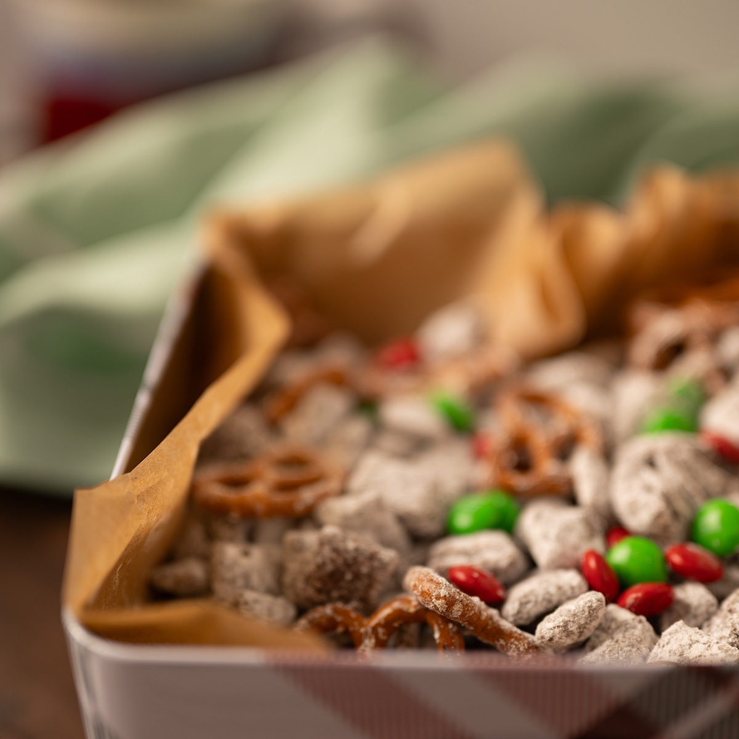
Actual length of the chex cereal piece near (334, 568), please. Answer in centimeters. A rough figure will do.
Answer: around 2 cm
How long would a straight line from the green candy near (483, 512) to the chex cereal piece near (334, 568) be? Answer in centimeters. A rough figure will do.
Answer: around 4 cm
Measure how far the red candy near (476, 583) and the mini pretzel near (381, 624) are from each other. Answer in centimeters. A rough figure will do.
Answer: around 2 cm
